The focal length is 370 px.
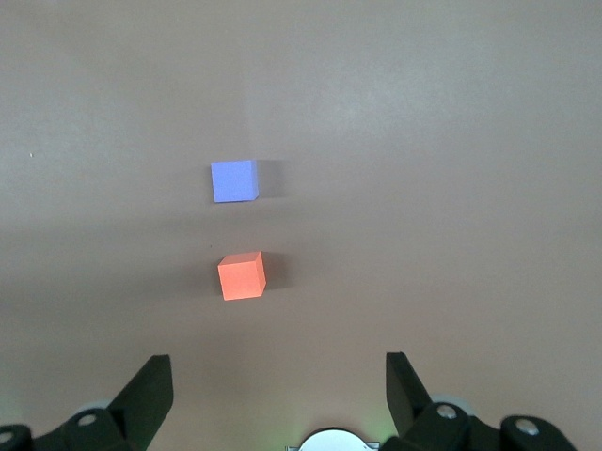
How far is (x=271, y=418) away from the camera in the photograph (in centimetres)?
71.3

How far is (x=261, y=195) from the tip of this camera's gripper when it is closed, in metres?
0.468

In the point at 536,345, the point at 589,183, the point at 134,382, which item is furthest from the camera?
the point at 536,345

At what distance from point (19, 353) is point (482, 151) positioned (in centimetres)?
92.5

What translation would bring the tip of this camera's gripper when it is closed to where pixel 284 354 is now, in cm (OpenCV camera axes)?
(-2.4, 18.0, 51.6)

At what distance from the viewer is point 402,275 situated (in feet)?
2.087

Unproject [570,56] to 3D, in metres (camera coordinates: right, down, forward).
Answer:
(0.406, -0.259, 0.549)

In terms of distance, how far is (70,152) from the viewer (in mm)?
610

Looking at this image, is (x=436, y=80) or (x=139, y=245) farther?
(x=139, y=245)

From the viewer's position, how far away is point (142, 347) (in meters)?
0.687

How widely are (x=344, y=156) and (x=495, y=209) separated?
26.8 centimetres

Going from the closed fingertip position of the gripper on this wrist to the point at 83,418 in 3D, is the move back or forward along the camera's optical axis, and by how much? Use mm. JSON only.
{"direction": "back", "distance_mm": 61}

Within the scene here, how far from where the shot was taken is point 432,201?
606 mm

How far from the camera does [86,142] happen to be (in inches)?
23.82

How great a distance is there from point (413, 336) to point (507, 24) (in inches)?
20.85

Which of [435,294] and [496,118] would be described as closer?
[496,118]

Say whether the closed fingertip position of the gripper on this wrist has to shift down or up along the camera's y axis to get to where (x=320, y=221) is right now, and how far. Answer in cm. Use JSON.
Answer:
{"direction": "up", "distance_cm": 6.9}

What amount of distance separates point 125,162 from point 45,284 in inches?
11.21

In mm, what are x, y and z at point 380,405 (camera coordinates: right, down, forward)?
(148, 344, 697)

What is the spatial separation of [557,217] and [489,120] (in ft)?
0.666

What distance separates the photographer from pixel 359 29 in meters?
0.551

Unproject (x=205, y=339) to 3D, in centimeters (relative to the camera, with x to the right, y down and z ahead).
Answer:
(-18.3, 21.1, 67.9)

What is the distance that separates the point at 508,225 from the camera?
610mm

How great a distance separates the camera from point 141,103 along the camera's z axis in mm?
588

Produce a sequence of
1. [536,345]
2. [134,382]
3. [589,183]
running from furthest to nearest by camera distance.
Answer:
1. [536,345]
2. [589,183]
3. [134,382]

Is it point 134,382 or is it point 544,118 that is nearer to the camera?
point 134,382

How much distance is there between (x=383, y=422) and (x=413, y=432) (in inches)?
27.65
